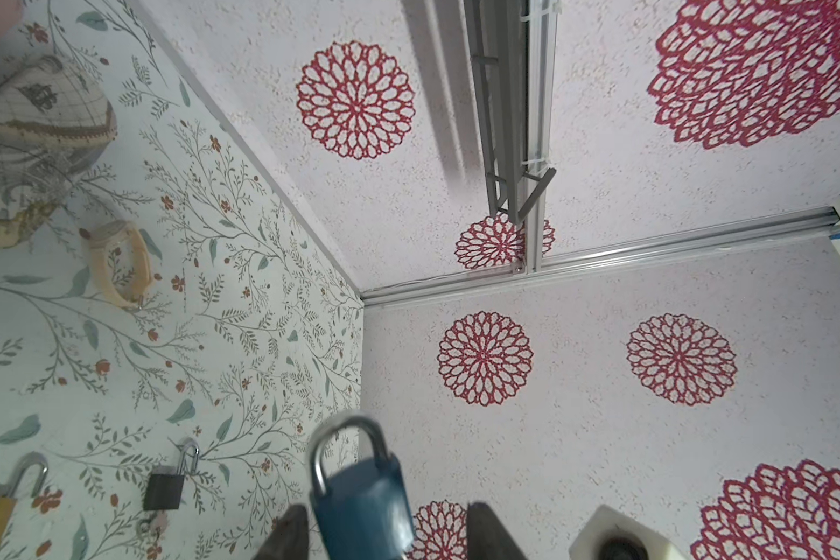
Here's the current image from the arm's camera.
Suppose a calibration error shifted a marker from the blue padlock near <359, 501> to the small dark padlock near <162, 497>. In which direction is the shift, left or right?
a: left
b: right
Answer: a: left
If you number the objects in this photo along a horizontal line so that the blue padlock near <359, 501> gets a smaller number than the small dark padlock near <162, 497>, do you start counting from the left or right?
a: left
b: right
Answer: b: right
